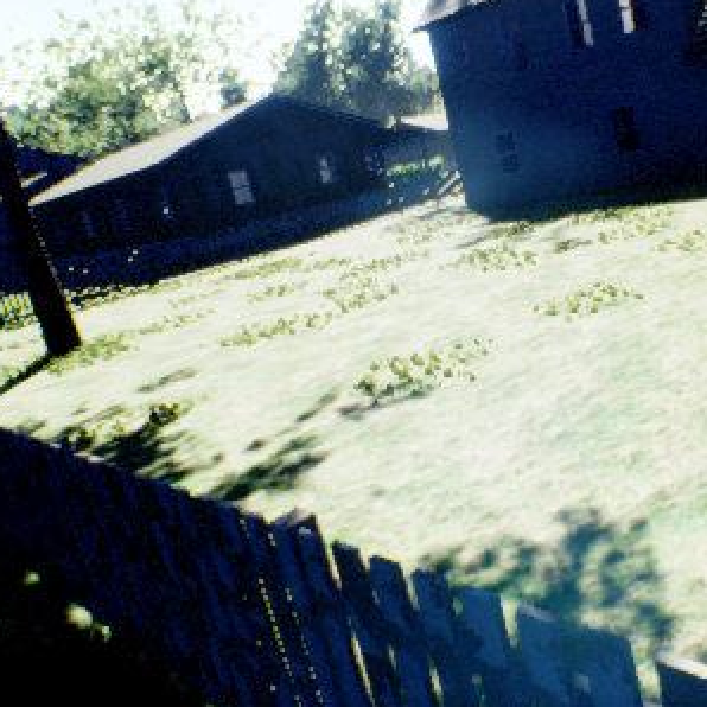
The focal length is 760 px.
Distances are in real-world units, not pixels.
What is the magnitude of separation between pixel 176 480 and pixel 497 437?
10.2 ft

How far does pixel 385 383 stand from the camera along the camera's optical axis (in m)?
8.82

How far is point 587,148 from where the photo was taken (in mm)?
23670

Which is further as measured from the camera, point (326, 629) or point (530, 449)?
point (530, 449)

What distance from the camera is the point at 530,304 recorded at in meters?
10.7

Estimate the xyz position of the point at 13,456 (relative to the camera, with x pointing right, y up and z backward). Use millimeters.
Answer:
(-2183, -655, -5551)

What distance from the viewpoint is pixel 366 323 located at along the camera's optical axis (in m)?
12.4

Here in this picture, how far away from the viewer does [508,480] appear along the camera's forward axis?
217 inches

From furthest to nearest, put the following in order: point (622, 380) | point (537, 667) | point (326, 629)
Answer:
point (622, 380) > point (326, 629) > point (537, 667)

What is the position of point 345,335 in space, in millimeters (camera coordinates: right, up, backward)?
(-62, 300, -11932)

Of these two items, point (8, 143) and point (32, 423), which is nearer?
point (32, 423)

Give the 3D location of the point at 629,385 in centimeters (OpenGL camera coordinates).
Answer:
(251, -29, -660)

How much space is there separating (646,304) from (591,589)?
231 inches

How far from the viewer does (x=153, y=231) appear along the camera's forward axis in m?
39.2

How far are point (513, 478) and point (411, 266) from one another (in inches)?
481

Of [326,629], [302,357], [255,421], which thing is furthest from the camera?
[302,357]

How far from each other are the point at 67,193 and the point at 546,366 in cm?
3956

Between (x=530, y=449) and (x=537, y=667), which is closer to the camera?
(x=537, y=667)

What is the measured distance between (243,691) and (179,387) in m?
8.12

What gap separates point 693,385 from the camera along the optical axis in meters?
6.18

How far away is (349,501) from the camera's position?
5.99 meters

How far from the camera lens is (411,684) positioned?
2.40m

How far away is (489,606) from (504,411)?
5.05 m
